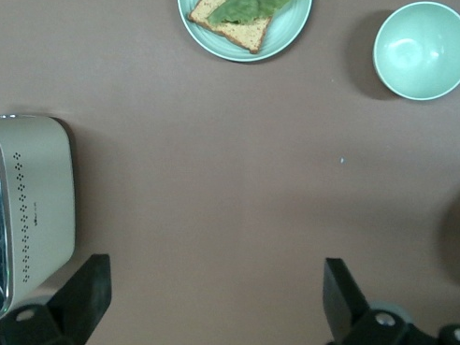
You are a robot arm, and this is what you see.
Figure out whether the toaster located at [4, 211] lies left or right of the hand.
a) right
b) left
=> b
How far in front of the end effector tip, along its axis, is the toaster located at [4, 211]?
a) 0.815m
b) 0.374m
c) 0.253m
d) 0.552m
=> c
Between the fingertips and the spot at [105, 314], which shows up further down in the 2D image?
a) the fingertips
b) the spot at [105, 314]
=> b
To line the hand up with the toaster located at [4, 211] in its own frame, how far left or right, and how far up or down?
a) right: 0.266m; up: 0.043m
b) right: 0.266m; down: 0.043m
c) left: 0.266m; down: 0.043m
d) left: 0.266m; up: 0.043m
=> c
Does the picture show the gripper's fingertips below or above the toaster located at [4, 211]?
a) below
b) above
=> a
